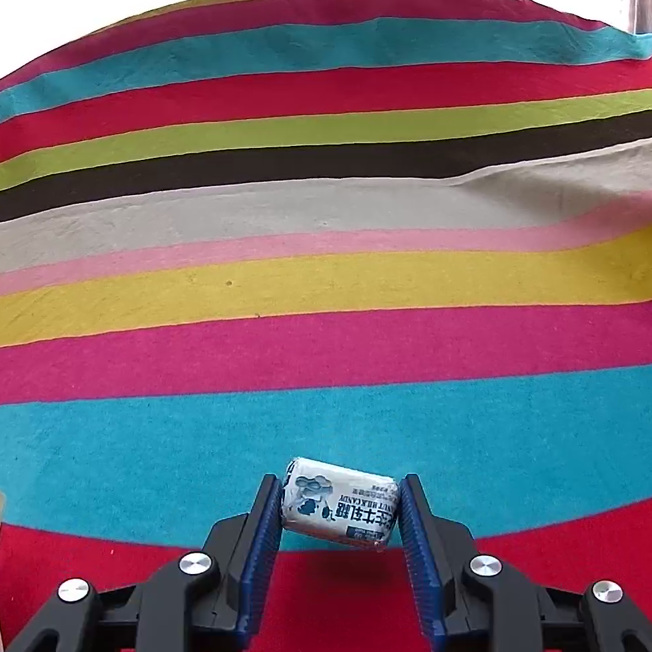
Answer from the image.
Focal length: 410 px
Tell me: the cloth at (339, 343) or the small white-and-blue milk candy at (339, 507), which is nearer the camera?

the small white-and-blue milk candy

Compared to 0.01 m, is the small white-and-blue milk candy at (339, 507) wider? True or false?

true

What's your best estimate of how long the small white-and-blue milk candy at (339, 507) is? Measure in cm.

3.2 cm

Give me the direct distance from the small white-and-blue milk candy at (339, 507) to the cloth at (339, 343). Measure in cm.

8.5 cm

